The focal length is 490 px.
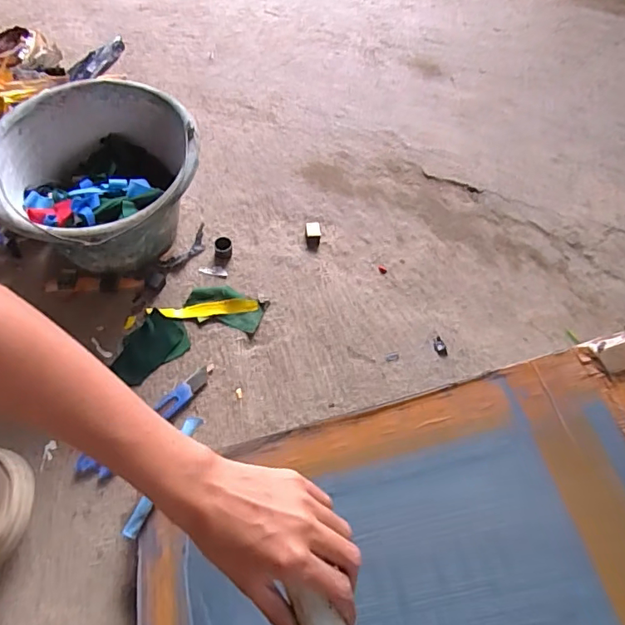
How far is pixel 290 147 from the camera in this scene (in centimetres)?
79.0

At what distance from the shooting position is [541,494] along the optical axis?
1.362ft

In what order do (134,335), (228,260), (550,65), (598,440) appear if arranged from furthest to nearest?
(550,65) > (228,260) > (134,335) > (598,440)

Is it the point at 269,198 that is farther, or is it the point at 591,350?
the point at 269,198

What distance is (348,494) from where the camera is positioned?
450mm

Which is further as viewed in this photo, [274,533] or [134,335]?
[134,335]

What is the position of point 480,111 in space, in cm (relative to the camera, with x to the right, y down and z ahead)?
(31.7, -38.1, 89.1)

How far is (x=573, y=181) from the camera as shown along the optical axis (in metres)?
0.82

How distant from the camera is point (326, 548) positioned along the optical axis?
1.103ft

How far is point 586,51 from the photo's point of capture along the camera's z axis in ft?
3.46

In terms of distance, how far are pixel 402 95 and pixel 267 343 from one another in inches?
22.86

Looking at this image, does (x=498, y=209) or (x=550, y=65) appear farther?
(x=550, y=65)

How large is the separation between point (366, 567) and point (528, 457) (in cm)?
15.8

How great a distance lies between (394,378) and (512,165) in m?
0.46

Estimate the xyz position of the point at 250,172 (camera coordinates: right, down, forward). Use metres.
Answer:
(-0.101, -0.228, 0.757)

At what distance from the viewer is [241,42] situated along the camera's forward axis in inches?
36.66

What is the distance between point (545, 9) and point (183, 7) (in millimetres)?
882

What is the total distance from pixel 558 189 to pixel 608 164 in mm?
129

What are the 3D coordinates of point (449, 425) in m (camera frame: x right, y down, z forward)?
(0.119, 0.096, 0.453)

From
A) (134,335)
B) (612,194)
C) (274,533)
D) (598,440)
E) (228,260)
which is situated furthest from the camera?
(612,194)

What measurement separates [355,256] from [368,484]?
0.34 metres

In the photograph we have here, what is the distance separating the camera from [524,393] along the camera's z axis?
1.472ft

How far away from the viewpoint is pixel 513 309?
2.249ft
